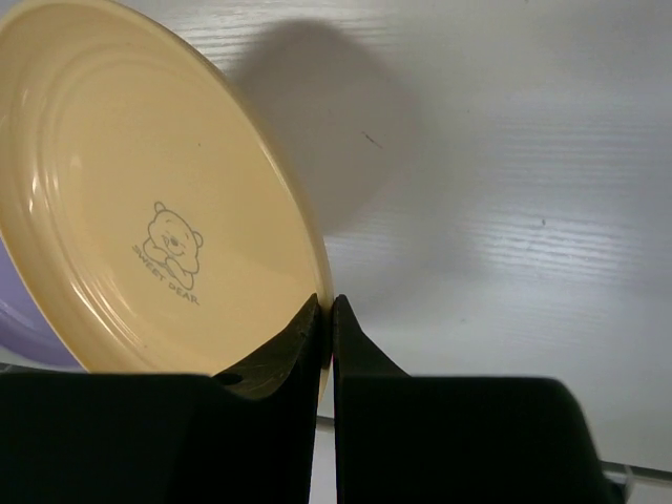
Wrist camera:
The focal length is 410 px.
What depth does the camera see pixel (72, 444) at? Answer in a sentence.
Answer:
Pixel (72, 444) appears at a camera distance of 3.1 cm.
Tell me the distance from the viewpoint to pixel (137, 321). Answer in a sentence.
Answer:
The camera sees pixel (137, 321) at a depth of 21.6 cm.
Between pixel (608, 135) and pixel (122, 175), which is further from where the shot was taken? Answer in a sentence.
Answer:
Of pixel (122, 175) and pixel (608, 135), the more remote from the camera is pixel (608, 135).
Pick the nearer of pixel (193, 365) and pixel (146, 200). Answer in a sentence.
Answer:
Comparing pixel (193, 365) and pixel (146, 200), the smaller distance from the camera belongs to pixel (146, 200).
